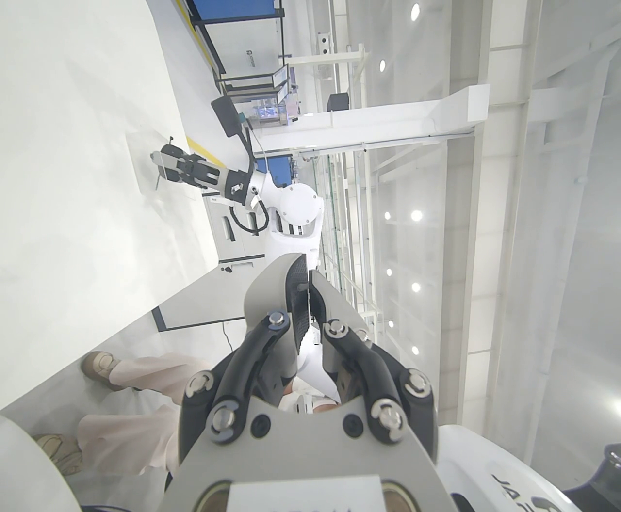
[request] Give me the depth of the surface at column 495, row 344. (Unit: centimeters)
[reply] approximately 257.5 cm
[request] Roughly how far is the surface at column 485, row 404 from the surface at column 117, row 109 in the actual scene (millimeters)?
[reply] approximately 4258 mm
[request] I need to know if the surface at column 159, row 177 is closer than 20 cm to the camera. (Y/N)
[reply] N
